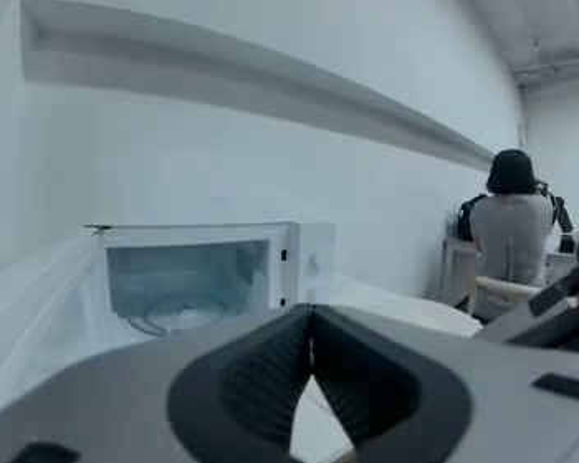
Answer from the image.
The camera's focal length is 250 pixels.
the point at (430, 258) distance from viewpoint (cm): 155.3
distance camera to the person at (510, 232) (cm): 87.2
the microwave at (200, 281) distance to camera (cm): 67.7
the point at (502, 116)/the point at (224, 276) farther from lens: point at (502, 116)
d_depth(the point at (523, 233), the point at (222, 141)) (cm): 11.3
